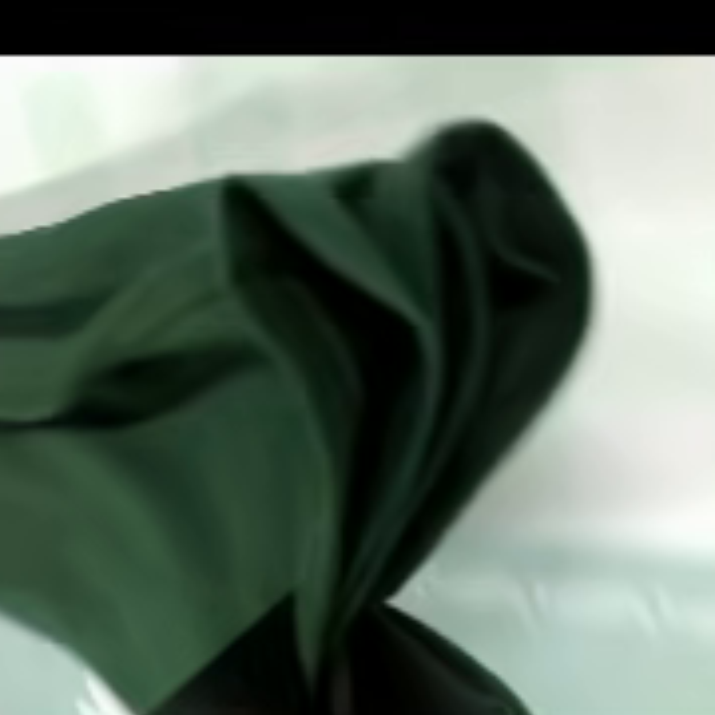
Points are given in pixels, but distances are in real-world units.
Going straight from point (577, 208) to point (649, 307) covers 3.1 cm.
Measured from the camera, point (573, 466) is 25.9 cm away.
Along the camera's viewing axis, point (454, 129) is 25.1 cm out.
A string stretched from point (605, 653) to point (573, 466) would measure 5.9 cm.
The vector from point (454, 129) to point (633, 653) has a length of 15.7 cm.
